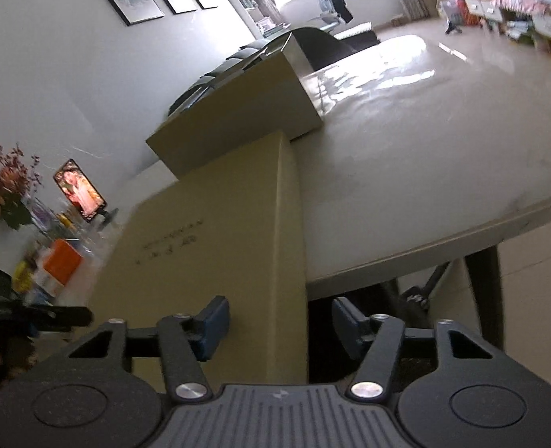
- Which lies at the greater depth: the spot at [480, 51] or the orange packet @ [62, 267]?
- As for the spot at [480, 51] and the orange packet @ [62, 267], the farther away is the spot at [480, 51].
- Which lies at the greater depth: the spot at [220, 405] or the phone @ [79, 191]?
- As for the spot at [220, 405] and the phone @ [79, 191], the farther away is the phone @ [79, 191].
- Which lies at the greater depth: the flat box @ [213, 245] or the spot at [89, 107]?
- As for the flat box @ [213, 245] and the spot at [89, 107], the farther away is the spot at [89, 107].
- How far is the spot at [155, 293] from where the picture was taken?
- From the lens, the spot at [155, 293] is about 235 mm away.
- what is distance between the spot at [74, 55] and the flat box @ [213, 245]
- The distance from the spot at [74, 55] to the flat box @ [213, 245] is 1529 mm.
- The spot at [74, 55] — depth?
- The estimated depth of the spot at [74, 55] from the camera is 1059 mm.
